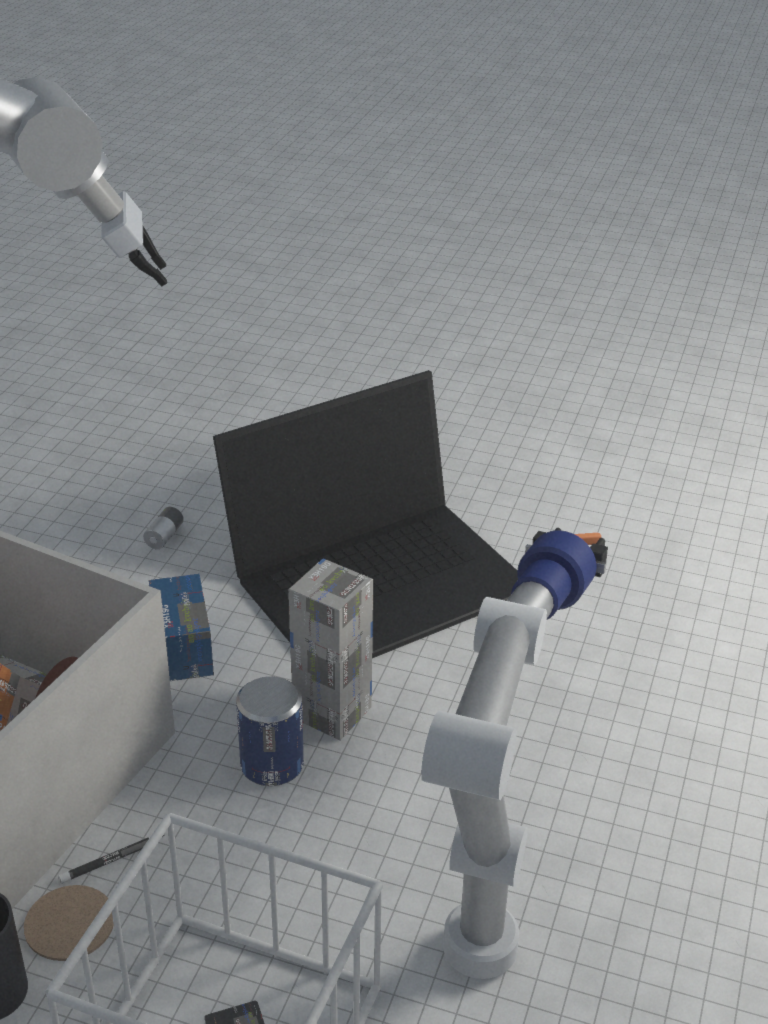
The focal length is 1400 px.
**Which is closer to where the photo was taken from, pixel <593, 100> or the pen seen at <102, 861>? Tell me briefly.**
The pen seen at <102, 861>.

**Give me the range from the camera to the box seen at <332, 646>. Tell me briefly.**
159 cm, roughly.

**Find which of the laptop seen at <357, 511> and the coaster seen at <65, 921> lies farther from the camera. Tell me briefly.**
The laptop is deeper.

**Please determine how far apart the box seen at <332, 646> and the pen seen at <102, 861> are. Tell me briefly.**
The distance is about 34 cm.

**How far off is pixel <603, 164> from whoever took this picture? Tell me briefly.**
That's 314 cm.

